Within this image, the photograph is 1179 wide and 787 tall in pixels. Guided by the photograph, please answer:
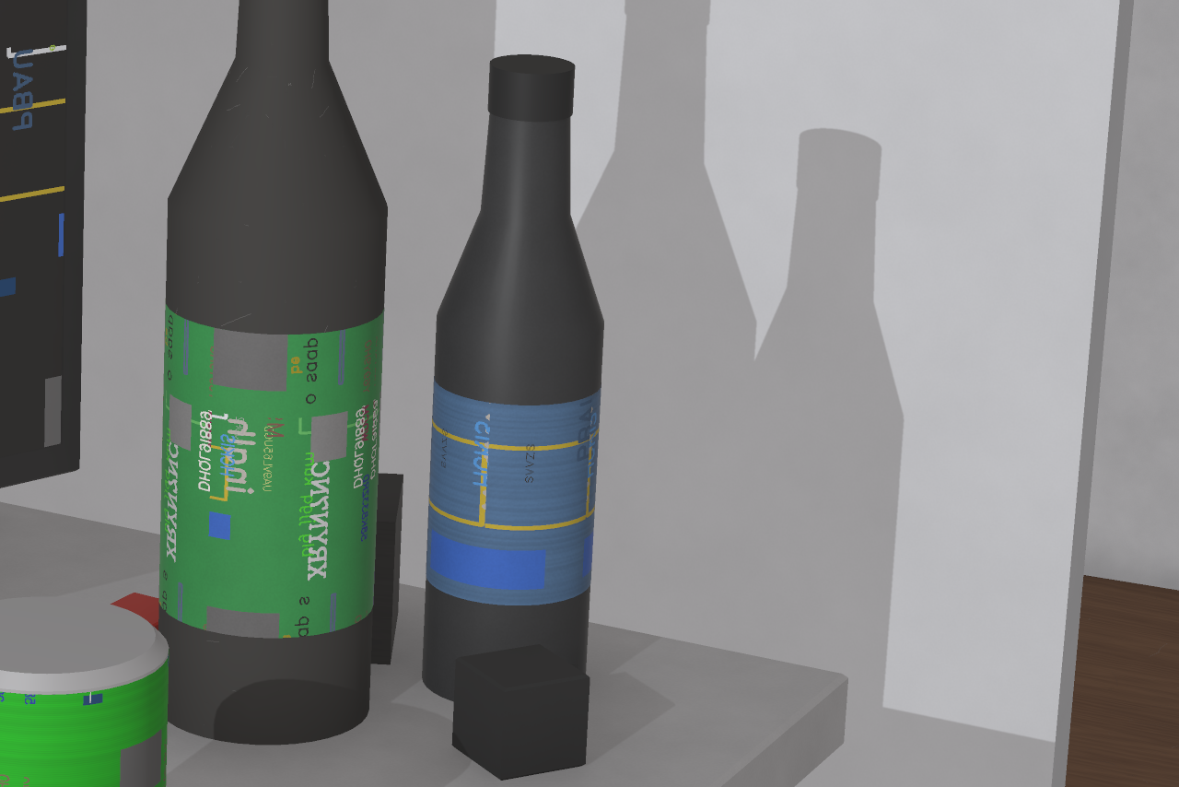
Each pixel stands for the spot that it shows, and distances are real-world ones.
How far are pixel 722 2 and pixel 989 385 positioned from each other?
0.196 metres

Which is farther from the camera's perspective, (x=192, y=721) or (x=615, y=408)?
(x=615, y=408)

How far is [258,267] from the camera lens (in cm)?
149.3

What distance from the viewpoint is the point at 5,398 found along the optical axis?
1.515 m

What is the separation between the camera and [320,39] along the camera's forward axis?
1.499 metres

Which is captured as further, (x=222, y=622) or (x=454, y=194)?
(x=454, y=194)

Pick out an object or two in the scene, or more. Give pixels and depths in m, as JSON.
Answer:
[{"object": "bottle", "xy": [515, 397], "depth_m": 1.553}]

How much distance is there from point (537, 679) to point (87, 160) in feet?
1.851

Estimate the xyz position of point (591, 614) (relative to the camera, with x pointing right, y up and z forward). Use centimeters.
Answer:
(0.1, -9.8, 195.5)

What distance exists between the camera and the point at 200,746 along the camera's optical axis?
1540 mm

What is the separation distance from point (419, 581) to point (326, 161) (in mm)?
517

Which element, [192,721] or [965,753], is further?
[965,753]

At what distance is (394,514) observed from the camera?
1.617m

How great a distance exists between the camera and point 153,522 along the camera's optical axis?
2040 millimetres

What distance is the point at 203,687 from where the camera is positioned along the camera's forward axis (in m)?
1.543

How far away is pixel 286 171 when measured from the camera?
4.894 feet

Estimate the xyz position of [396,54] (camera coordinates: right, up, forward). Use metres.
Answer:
(-0.084, 0.148, 1.925)

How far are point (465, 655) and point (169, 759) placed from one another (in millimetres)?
121
